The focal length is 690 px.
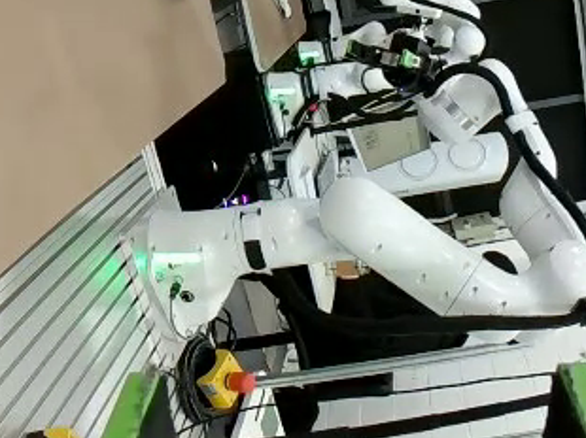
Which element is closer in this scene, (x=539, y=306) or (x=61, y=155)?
(x=61, y=155)

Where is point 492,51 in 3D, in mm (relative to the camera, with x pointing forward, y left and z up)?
(4785, -1456, 1232)

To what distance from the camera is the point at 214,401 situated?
114.5 cm

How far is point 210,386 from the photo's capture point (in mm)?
1133

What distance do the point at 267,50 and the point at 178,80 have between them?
1.28 metres

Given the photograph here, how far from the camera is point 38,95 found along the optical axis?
565mm

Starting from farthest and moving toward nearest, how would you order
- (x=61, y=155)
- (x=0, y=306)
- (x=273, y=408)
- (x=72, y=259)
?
(x=273, y=408) → (x=72, y=259) → (x=0, y=306) → (x=61, y=155)

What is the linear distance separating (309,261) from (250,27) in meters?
1.14

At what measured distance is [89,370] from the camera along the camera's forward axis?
2.796 feet

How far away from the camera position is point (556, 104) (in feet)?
15.92

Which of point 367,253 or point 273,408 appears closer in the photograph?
point 367,253

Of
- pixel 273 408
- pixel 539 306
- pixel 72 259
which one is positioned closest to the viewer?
pixel 72 259

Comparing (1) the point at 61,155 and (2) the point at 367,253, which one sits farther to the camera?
(2) the point at 367,253

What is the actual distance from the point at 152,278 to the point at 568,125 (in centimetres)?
458.9

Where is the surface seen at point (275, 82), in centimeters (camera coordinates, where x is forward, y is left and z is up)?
(215.5, 6.1, 43.5)

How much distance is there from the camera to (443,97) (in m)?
1.14

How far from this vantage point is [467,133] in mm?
1193

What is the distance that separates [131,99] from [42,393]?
353 millimetres

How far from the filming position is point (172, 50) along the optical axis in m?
0.93

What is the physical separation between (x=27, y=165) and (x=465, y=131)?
0.85m

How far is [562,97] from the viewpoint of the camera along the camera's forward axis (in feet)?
15.87

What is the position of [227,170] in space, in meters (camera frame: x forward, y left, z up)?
(2.184, 0.210, 0.153)

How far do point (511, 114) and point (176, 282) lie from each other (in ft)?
2.02
